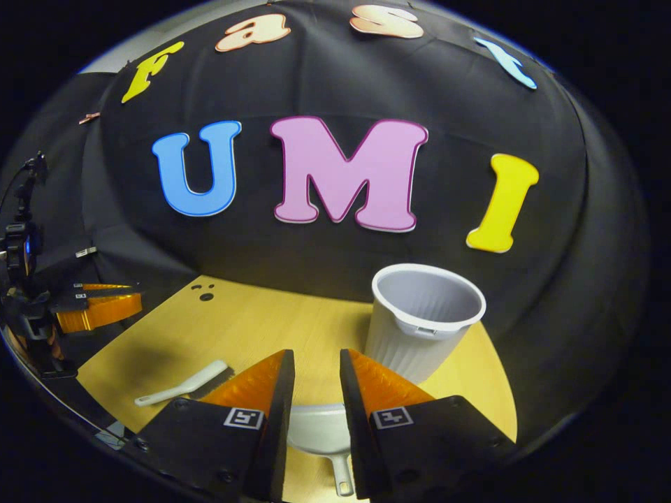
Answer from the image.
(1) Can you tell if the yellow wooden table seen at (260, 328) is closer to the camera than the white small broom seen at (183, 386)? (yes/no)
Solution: no
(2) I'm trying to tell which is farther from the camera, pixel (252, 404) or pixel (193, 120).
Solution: pixel (193, 120)
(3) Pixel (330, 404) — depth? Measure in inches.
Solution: 14.4 inches
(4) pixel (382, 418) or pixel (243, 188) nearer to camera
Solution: pixel (382, 418)
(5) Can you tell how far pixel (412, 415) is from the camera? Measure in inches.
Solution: 2.5 inches
